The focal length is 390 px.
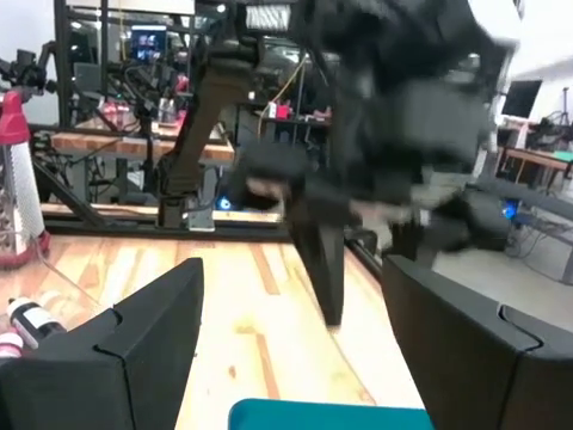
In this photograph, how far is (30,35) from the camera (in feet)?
9.531

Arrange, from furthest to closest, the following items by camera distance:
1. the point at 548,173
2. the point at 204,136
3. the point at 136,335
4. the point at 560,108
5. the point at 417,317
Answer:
the point at 560,108
the point at 548,173
the point at 204,136
the point at 417,317
the point at 136,335

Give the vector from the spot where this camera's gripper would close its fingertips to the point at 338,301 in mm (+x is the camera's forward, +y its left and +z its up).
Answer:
(118, -25, -33)

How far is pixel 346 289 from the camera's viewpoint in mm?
653

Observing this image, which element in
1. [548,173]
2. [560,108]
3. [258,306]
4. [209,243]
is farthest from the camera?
[560,108]

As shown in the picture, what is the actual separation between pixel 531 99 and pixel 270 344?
4211 mm

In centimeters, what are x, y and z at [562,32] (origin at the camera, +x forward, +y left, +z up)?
(392.5, -272.4, 179.7)

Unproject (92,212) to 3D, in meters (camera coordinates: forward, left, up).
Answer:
(0.708, 0.365, 0.006)

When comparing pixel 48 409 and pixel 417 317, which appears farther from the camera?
pixel 417 317

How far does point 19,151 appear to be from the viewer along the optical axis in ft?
1.787

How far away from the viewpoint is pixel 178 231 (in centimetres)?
75.0

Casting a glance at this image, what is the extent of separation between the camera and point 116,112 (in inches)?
76.49

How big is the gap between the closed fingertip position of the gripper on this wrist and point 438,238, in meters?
0.167

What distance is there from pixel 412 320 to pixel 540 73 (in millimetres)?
4974

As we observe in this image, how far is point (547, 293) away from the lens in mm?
2658

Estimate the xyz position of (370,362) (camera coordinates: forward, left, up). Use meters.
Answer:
(0.485, -0.103, -0.182)

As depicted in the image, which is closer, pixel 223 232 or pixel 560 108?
pixel 223 232

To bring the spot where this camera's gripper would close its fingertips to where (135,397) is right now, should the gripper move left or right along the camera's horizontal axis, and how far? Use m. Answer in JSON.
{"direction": "left", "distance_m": 0.029}

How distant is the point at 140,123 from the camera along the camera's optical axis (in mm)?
1805

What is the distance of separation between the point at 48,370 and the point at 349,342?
20.16 inches

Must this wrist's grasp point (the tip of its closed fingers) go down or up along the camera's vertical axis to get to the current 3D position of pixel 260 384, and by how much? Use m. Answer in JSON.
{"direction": "down", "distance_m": 0.168}

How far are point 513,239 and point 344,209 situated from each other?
3647mm

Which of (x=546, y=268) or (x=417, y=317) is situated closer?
(x=417, y=317)

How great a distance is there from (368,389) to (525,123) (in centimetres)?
387.9

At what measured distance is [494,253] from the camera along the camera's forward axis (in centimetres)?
325.5

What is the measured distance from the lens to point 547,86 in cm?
396.4

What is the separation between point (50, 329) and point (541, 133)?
4051 mm
